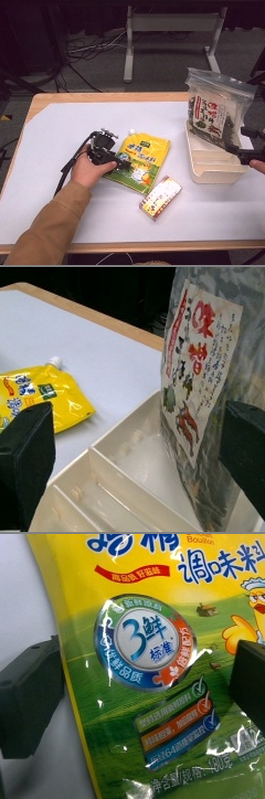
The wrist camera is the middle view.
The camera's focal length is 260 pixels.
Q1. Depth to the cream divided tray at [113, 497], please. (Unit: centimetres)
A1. Approx. 25.8 cm

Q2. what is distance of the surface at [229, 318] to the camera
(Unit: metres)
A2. Approx. 0.158 m

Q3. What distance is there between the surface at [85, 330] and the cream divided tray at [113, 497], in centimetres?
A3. Approx. 34.9 cm

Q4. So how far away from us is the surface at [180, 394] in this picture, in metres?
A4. Approx. 0.224 m

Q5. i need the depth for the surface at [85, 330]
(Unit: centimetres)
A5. Approx. 50.9 cm

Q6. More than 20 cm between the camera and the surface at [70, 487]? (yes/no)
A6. Yes

